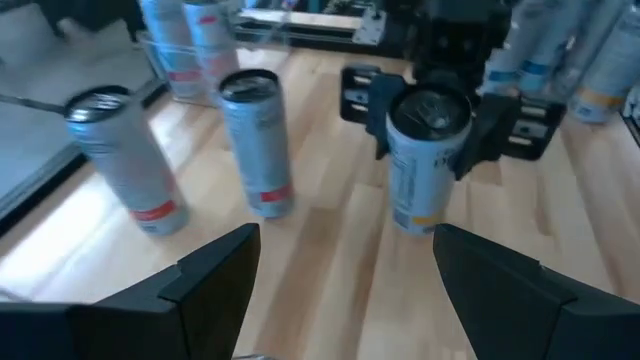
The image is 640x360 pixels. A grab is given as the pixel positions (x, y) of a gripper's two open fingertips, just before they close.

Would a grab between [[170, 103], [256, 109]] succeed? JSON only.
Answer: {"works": false, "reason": "finger_hits_object"}

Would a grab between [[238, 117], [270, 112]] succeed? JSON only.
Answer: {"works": false, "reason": "too_narrow"}

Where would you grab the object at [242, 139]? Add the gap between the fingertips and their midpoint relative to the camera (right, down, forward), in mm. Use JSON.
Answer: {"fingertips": [[211, 122], [296, 108]], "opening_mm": 79, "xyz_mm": [-63, -62, 299]}

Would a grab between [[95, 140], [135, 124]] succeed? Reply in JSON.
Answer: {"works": false, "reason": "too_narrow"}

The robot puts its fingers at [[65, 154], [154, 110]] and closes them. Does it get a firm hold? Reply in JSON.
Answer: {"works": true}

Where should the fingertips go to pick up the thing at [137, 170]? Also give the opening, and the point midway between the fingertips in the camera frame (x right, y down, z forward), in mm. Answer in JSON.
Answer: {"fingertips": [[66, 152], [159, 114]], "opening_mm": 81, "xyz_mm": [-185, -45, 287]}

